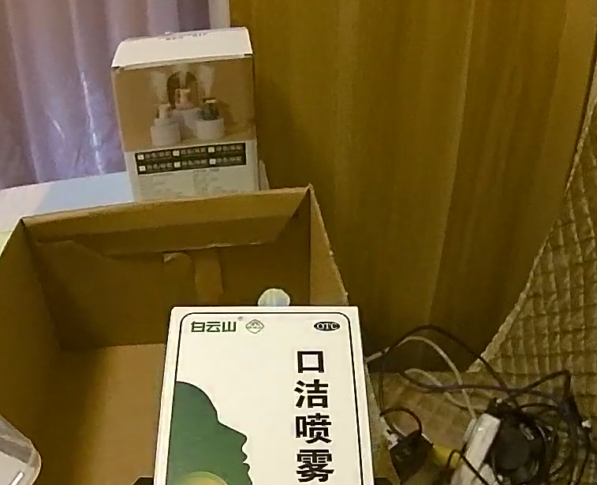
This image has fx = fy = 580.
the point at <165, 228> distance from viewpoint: 41.1cm
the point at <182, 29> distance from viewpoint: 145.3cm
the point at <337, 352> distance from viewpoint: 14.8cm
